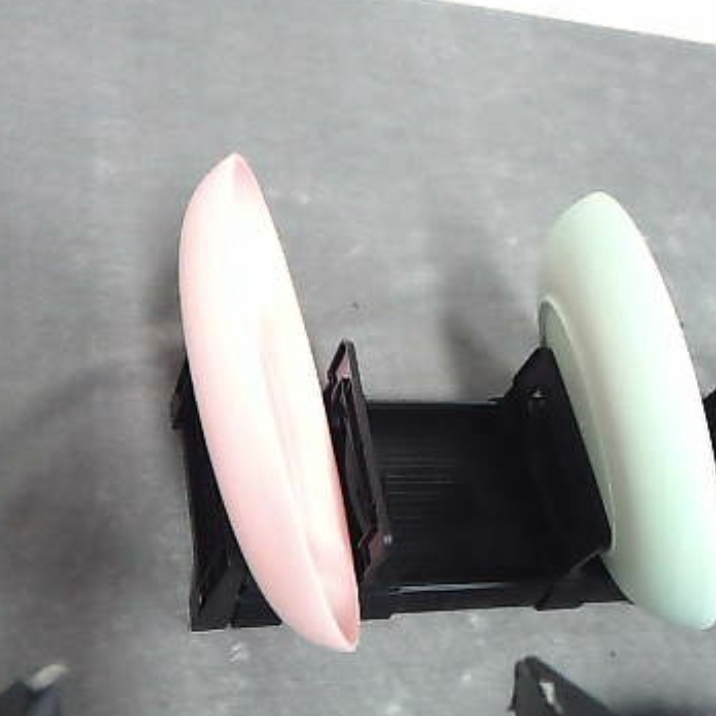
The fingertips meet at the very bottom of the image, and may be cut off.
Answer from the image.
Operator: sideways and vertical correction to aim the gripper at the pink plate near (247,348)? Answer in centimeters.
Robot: Left by 1.4 cm, up by 0.5 cm.
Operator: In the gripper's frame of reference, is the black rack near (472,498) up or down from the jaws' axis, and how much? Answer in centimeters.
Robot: Down by 11.7 cm.
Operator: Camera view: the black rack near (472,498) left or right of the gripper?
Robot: Right.
